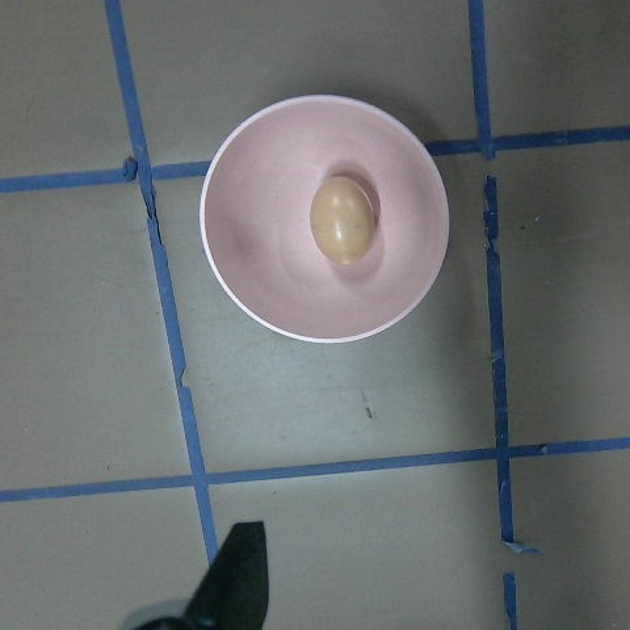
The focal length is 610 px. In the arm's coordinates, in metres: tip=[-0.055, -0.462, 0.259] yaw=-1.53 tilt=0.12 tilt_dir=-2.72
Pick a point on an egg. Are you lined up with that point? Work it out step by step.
Egg: at (340, 209)
Going straight down, the gripper lands at: (402, 306)
Error right in the image ~ -0.040 m
Error up in the image ~ 0.075 m
Image right, in the arm's axes = (cos(yaw), sin(yaw)) = (cos(-1.53), sin(-1.53)) = (0.041, -0.999)
Image up, in the arm's axes = (-sin(yaw), cos(yaw)) = (0.999, 0.041)
Move = error right * image right + error up * image up = -0.040 * (0.041, -0.999) + 0.075 * (0.999, 0.041) = (0.073, 0.043) m
Target = tip + move = (-0.055, -0.462) + (0.073, 0.043) = (0.018, -0.419) m
Length of the move = sqrt(0.073**2 + 0.043**2) = 0.085 m
Lined up (within 0.02 m)? 0.085 >= 0.02, so no
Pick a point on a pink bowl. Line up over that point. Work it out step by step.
Pink bowl: at (268, 171)
Going straight down, the gripper lands at: (402, 306)
Error right in the image ~ -0.088 m
Error up in the image ~ 0.100 m
Image right, in the arm's axes = (cos(yaw), sin(yaw)) = (cos(-1.53), sin(-1.53)) = (0.041, -0.999)
Image up, in the arm's axes = (-sin(yaw), cos(yaw)) = (0.999, 0.041)
Move = error right * image right + error up * image up = -0.088 * (0.041, -0.999) + 0.100 * (0.999, 0.041) = (0.096, 0.092) m
Target = tip + move = (-0.055, -0.462) + (0.096, 0.092) = (0.041, -0.370) m
Length of the move = sqrt(0.096**2 + 0.092**2) = 0.133 m
Already lined up (within 0.02 m)? 0.133 >= 0.02, so no
